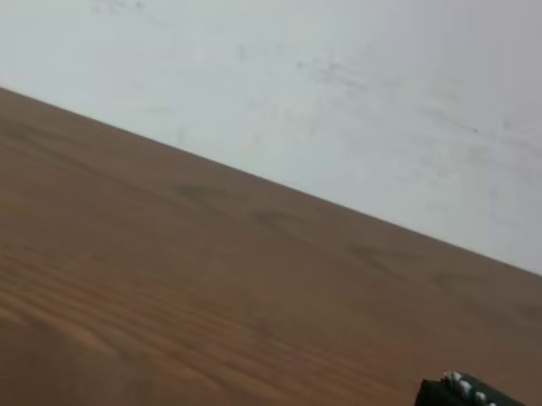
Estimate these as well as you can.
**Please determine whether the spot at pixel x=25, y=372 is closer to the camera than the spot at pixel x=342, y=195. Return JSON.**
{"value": true}

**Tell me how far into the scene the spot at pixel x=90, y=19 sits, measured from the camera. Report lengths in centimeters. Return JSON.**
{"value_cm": 56.2}

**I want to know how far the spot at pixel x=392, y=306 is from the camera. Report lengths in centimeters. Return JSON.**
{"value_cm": 49.3}

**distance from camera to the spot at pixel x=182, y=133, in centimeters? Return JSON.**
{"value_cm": 61.9}

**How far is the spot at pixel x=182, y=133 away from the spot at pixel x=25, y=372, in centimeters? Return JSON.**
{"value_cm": 39.8}

